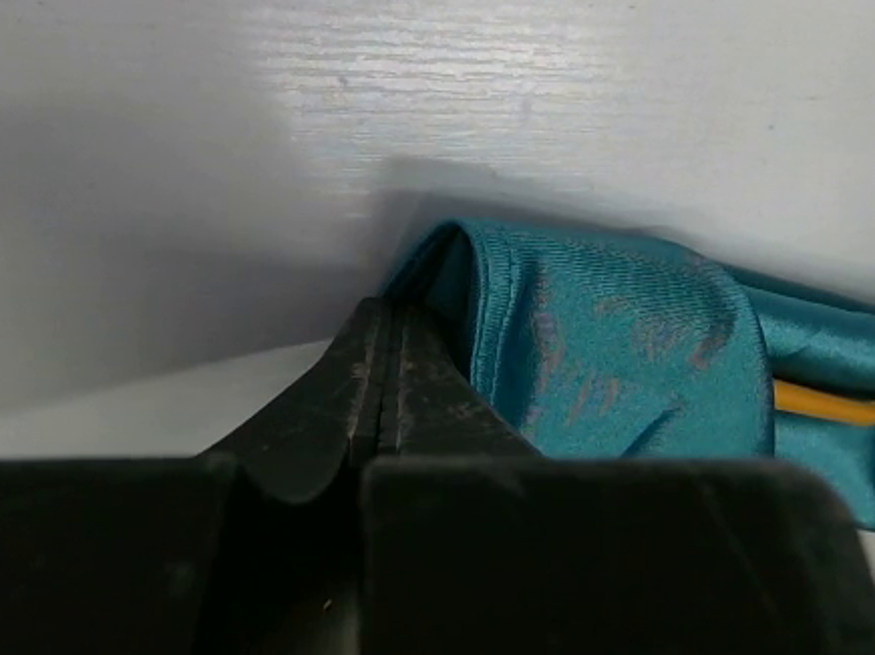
- claw tip to the cloth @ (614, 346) distance: 0.04 meters
